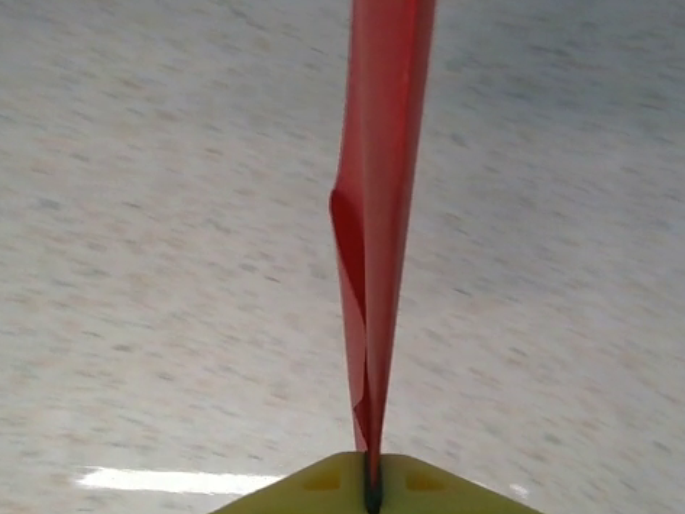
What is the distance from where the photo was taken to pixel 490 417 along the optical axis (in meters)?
0.257

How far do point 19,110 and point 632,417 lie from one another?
316 millimetres

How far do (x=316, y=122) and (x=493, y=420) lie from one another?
0.520 feet

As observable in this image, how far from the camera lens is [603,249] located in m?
0.251

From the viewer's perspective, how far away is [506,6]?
0.822ft

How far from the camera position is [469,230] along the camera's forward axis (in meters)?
0.255

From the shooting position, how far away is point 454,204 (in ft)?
0.837

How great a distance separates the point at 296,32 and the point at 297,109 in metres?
0.034

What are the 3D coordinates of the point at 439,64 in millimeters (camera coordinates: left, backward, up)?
(-43, -254, 86)

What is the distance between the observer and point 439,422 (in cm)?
25.9

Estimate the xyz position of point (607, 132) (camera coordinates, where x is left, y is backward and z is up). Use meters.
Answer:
(-0.118, -0.249, 0.056)

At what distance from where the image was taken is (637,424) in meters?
0.252

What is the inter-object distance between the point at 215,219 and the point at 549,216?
152 mm

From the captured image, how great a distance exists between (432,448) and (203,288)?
0.129 metres

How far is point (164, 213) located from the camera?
26.5cm

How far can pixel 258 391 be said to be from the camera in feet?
0.868

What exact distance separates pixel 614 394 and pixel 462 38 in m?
0.176

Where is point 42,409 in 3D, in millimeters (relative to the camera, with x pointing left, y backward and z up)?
(143, -272, -73)
